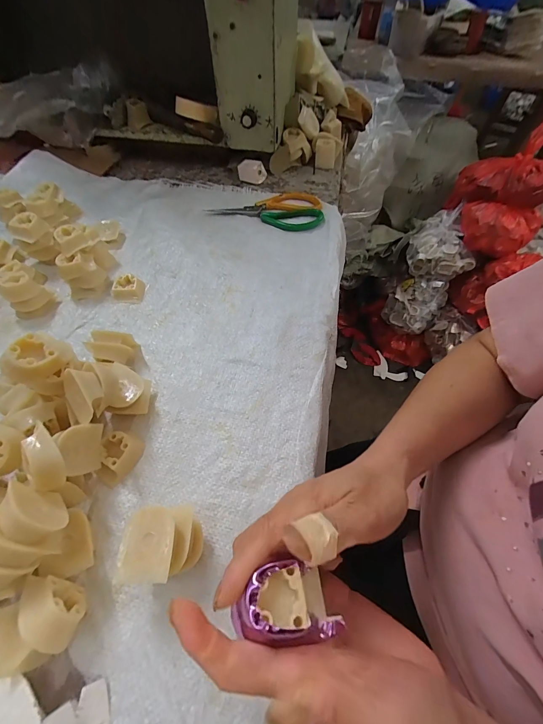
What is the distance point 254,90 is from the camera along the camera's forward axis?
0.511m

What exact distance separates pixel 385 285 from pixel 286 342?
3.308ft

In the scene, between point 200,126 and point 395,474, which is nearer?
point 395,474

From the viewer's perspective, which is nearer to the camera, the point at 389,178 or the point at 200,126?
the point at 200,126

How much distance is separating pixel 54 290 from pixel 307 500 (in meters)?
0.433

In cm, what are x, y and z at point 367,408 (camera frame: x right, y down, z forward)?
(33.6, 16.5, 109.5)

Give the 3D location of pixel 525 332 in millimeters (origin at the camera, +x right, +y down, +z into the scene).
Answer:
(202, -24, 248)

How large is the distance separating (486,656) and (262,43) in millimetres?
734

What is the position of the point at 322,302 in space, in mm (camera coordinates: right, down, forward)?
(67, -79, 412)

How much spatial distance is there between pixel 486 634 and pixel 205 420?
0.267 metres

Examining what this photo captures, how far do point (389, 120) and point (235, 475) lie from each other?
1181mm

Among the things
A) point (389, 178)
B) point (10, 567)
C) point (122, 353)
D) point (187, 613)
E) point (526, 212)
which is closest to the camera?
point (187, 613)

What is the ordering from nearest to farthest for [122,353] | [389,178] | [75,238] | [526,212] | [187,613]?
[187,613] < [122,353] < [75,238] < [526,212] < [389,178]

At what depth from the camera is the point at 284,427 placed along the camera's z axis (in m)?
0.312

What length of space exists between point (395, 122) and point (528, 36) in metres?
0.792

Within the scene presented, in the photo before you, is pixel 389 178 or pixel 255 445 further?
pixel 389 178

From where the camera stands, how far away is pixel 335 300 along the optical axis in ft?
1.373

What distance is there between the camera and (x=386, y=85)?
102.0cm

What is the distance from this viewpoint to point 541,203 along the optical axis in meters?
0.978

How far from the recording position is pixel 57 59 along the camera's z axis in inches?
21.58

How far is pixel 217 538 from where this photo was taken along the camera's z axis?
257 mm

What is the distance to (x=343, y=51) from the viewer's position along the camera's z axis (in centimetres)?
102.8

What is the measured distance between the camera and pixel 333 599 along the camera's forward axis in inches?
7.57
